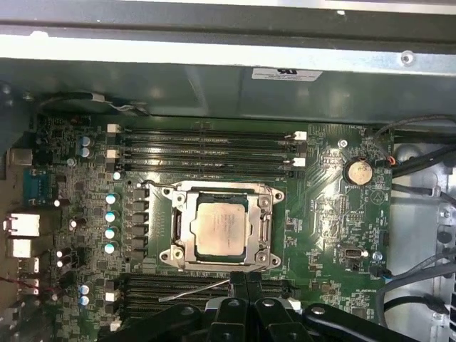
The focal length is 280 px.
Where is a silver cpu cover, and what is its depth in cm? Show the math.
Location: (222, 220)
Edge pixels: (172, 224), (270, 228)
Size in pixels = √((270 − 172)² + (228 − 224)²) = 98 px
True size ≈ 8.2 cm
Distance = focal length × true size / size in pixels = 280 × 8.2 / 98 = 23.4 cm
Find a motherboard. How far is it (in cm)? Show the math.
Location: (172, 203)
Edge pixels: (58, 227), (387, 227)
Size in pixels = 387 − 58 = 329 px
True size ≈ 28.1 cm
Distance = focal length × true size / size in pixels = 280 × 28.1 / 329 = 23.9 cm
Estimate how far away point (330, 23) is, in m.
0.086
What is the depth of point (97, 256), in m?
0.240
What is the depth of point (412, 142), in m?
0.251
